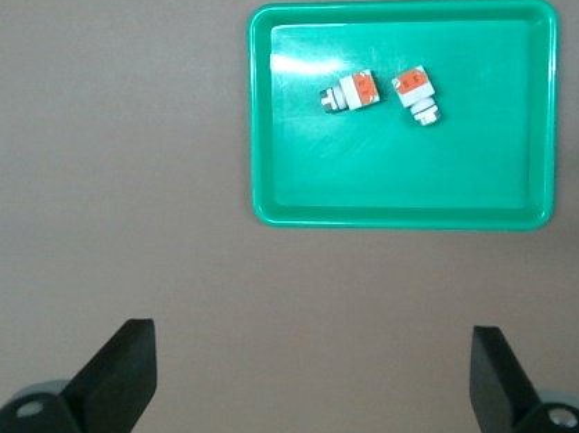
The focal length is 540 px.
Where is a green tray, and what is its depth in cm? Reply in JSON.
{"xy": [363, 168], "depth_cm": 62.8}
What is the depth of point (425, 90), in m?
0.586
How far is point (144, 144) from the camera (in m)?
0.651
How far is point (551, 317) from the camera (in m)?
0.624
